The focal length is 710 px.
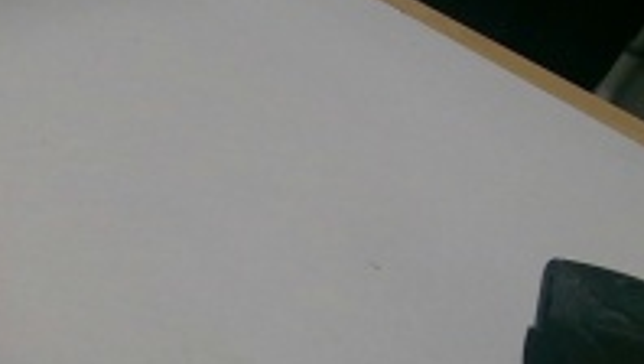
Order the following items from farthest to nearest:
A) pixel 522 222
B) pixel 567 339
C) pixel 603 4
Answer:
pixel 603 4
pixel 522 222
pixel 567 339

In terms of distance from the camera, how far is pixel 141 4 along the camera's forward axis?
35.3 centimetres

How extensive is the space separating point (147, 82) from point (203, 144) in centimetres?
4.5

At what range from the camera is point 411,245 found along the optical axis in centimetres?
26.6

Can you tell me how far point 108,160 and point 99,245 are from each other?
0.149ft

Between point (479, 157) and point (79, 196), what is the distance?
0.190m

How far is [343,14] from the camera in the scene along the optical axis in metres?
0.432

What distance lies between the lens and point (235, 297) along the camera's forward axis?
0.211 metres

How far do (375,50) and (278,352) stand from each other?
0.242 meters

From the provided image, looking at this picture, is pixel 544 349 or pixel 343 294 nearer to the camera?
pixel 544 349

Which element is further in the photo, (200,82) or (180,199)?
(200,82)

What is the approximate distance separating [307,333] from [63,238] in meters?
0.079

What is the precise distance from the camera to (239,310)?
20.7 cm

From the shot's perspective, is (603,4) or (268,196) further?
(603,4)

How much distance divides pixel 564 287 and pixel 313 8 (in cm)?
35.4

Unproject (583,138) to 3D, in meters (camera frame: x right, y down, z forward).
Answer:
(0.132, -0.021, 0.398)

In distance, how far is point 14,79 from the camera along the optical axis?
26.3cm

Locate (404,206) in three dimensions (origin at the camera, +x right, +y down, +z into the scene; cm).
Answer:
(3.1, 1.0, 28.5)

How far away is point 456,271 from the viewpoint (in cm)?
26.2

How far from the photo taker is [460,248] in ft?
0.900

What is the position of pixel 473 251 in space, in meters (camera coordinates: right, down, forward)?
(0.055, 0.027, 0.276)

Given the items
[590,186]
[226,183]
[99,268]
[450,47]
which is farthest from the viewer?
[450,47]

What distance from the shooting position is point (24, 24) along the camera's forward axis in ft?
0.980
